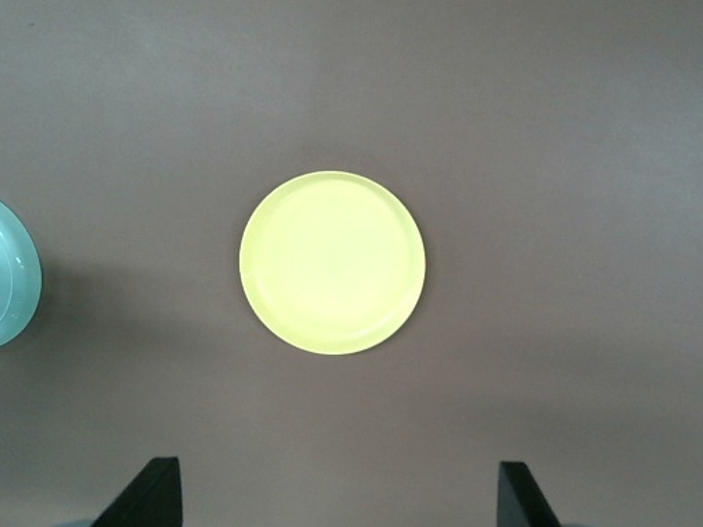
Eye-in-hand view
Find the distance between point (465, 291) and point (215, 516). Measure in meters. roughly 0.383m
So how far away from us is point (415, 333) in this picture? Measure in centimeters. It's about 56.2cm away.
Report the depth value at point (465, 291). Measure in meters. I'd estimate 0.551m.
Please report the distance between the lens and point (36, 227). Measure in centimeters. Depth: 58.2cm.
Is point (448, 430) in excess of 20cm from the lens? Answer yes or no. yes
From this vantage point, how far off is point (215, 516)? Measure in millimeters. Approximately 613mm.
